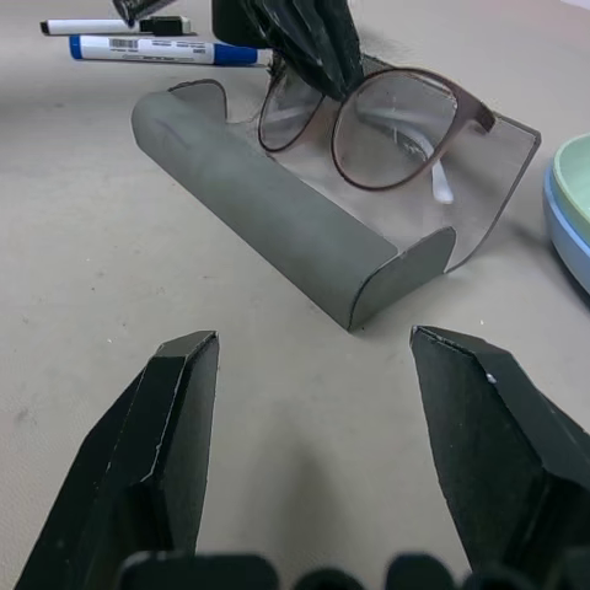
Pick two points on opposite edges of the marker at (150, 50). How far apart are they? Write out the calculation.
Actual size ~ 12.3 cm
Opposite edges: (70, 47), (256, 55)
Apparent size = sqrt((256 - 70)**2 + (55 - 47)**2) = 186 px
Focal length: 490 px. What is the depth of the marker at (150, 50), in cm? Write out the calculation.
Depth = focal length * actual size / apparent size = 490 * 12.3 / 186 = 32.4 cm
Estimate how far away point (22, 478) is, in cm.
11.8
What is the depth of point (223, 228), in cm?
20.0
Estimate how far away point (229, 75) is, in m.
0.32
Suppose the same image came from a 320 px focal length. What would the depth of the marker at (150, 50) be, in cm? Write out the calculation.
Depth = focal length * actual size / apparent size = 320 * 12.3 / 186 = 21.2 cm
